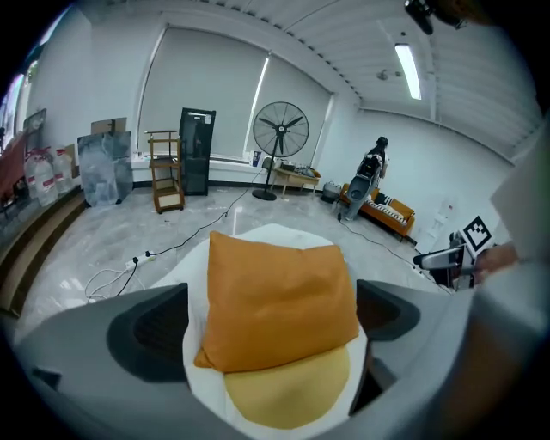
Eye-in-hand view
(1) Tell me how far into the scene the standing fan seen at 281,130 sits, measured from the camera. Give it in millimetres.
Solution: It's about 1570mm away.
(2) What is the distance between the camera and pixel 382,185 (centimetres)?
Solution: Around 267.5cm.
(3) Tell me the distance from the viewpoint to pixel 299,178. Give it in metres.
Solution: I'd say 2.215m.
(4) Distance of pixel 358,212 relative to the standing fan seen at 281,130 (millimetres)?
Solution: I get 2559mm.
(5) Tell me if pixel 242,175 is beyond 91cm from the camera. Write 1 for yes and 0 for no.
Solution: 1
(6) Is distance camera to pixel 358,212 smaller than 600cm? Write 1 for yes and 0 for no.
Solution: 1
